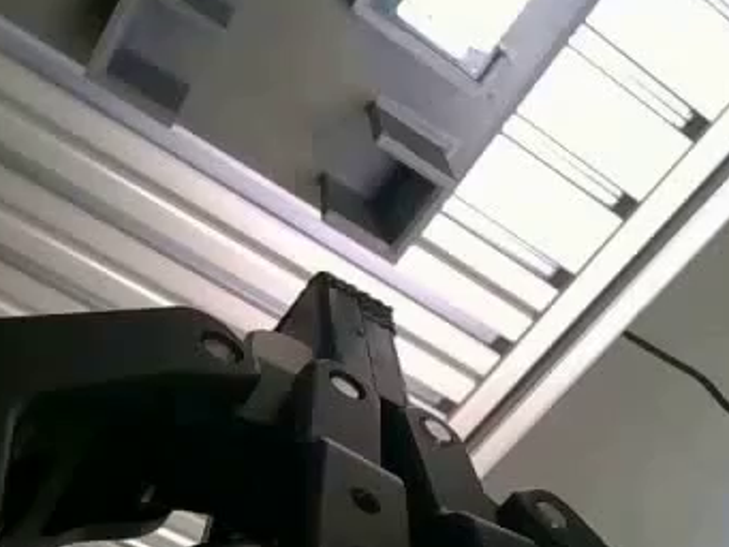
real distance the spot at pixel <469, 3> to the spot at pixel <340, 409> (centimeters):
22.1
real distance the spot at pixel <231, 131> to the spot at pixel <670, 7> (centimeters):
16.8
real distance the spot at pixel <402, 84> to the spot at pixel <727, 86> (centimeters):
12.7
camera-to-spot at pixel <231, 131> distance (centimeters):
32.7
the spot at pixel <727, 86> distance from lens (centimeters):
34.2
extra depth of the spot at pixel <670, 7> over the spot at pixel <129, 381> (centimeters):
23.4
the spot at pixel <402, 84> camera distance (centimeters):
32.4
